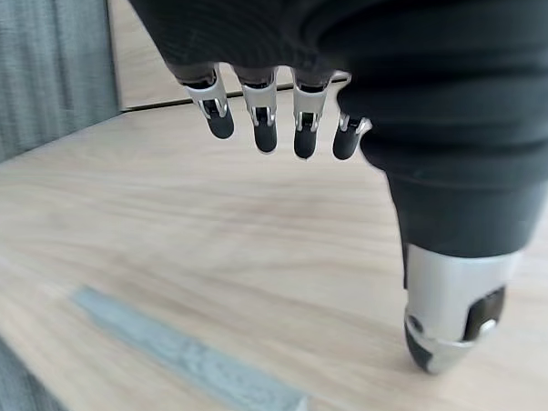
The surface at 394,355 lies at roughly 12 cm from the camera.
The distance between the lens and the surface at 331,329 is 13 cm.
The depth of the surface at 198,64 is 9 cm.
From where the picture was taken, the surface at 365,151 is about 7 cm away.
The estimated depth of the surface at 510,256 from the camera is 6 cm.
